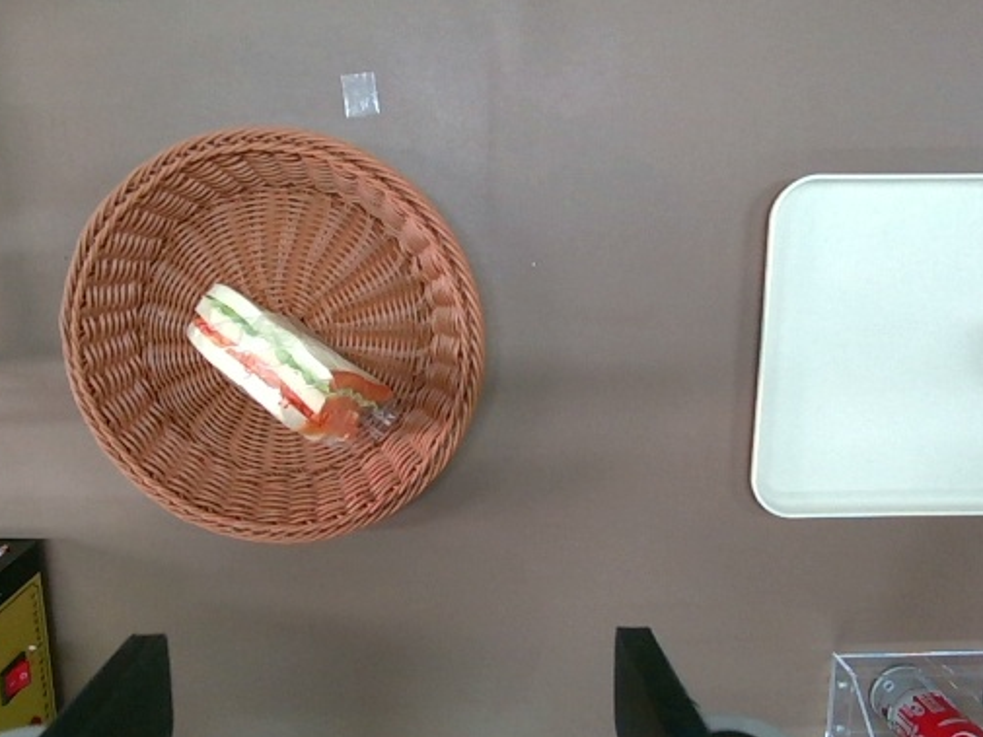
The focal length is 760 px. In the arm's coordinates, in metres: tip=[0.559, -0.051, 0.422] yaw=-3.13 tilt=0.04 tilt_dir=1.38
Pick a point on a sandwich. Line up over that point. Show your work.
Sandwich: pixel (287, 362)
Where the gripper would land: (428, 321)
Offset right in the picture ≈ -0.089 m
Offset up in the picture ≈ -0.013 m
Picture right, in the arm's axes = (cos(yaw), sin(yaw)) = (cos(-3.13), sin(-3.13)) = (-1.000, -0.012)
Picture up, in the arm's axes = (-sin(yaw), cos(yaw)) = (0.012, -1.000)
Move = offset right * picture right + offset up * picture up = -0.089 * (-1.000, -0.012) + (-0.013) * (0.012, -1.000) = (0.089, 0.014) m
Goal = tip + move = (0.559, -0.051) + (0.089, 0.014) = (0.648, -0.037) m
Distance to move = sqrt(0.089^2 + 0.014^2) = 0.090 m
Already lined up (within 0.02 m)? 0.090 >= 0.02, so no
